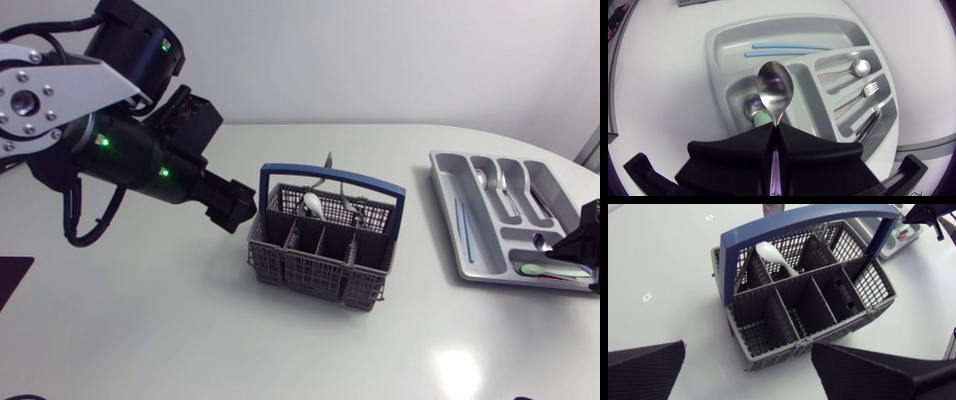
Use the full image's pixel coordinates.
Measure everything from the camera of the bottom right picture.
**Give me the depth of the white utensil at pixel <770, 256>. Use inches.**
10.3 inches

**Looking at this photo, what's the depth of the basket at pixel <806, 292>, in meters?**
0.277 meters

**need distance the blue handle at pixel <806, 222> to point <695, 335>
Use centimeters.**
25.2 centimeters

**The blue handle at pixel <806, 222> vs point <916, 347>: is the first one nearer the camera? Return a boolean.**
true

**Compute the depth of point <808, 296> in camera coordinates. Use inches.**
10.9 inches

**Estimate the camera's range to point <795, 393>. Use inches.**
11.6 inches

